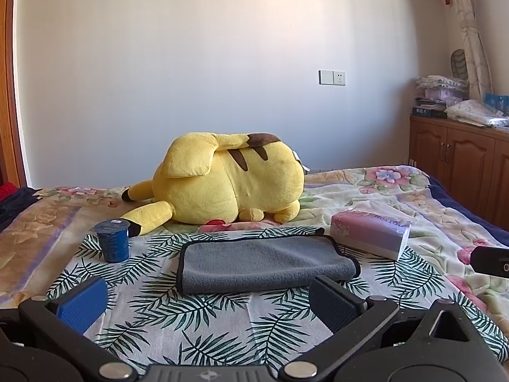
In relation to the palm-leaf cloth near [208, 319], is the blue cup right or left in the image? Answer: left
Across the image, toward the yellow plush toy, which way does the blue cup need to go? Left or right? Answer: right
which way must the pink tissue box near [369, 232] travel sideways to end up centred in the photo? Answer: left
Toward the pink tissue box near [369, 232]: must the grey towel near [262, 262] shift left or right in the frame? Answer: right
Which way does the yellow plush toy have to go in the picture to reach the grey towel near [262, 262]? Up or down? Answer: down
